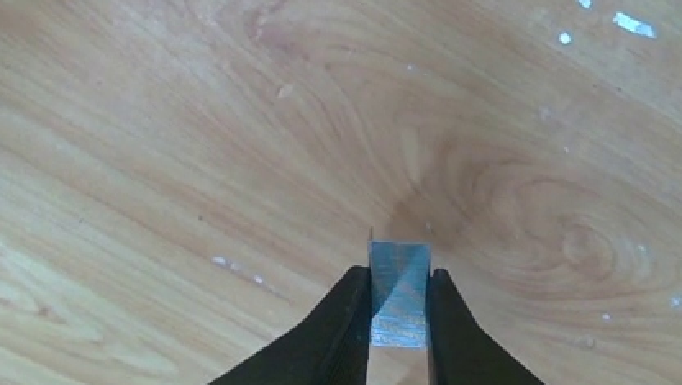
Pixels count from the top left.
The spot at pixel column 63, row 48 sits 15 cm from the camera.
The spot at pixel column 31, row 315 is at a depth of 18 cm.
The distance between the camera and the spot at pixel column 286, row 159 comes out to 15 cm.
